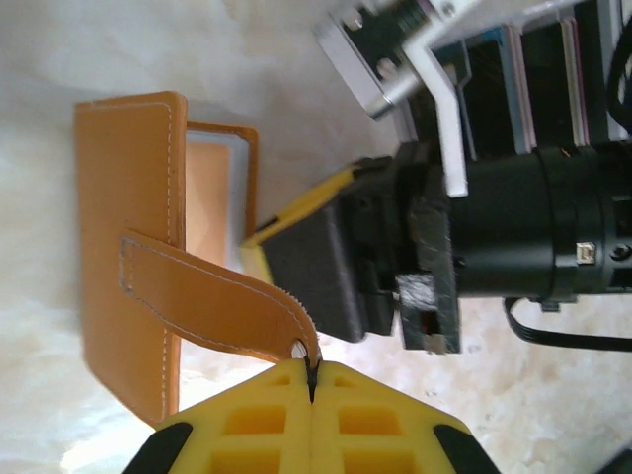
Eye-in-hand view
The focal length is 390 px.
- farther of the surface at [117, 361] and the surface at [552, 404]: the surface at [552, 404]
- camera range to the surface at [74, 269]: 172 mm
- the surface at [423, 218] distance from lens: 116 mm
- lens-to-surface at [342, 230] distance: 143 mm
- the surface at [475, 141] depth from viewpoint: 225 mm
